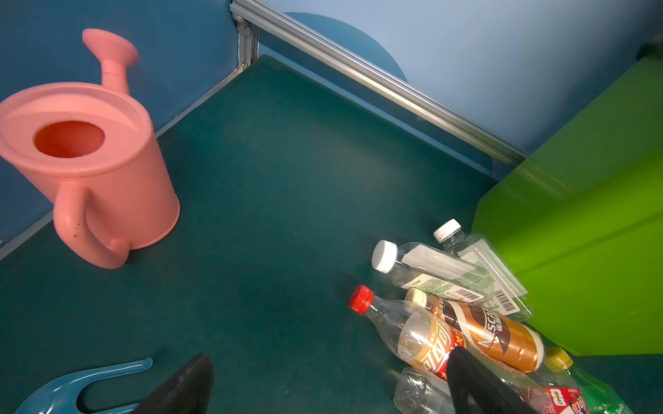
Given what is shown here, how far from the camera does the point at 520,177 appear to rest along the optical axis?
396 mm

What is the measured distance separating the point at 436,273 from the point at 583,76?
0.424 meters

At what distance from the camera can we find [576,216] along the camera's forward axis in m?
0.260

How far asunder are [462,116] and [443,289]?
340mm

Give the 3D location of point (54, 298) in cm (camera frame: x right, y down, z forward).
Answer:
(-25.2, 6.3, 21.3)

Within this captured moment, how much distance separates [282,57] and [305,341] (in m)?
0.526

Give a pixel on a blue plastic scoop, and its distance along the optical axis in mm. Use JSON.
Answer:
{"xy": [71, 387], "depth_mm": 188}

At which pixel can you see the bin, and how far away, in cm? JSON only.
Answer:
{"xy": [591, 215], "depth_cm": 24.8}

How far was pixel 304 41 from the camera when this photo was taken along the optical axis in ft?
1.437

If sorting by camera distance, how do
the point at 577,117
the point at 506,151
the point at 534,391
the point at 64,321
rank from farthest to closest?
the point at 506,151, the point at 577,117, the point at 534,391, the point at 64,321

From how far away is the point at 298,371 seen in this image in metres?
0.244

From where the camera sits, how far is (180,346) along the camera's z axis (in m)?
0.224

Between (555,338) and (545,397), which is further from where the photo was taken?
(555,338)

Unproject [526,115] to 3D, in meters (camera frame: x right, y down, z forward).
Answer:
(0.391, -0.198, 0.452)

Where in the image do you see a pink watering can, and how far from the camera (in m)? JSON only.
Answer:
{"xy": [90, 161], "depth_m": 0.167}

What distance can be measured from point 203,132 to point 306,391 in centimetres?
35.5

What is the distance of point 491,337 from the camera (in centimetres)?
27.3

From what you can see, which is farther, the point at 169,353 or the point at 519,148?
the point at 519,148

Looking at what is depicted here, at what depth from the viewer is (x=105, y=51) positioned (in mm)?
227

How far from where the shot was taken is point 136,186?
201mm
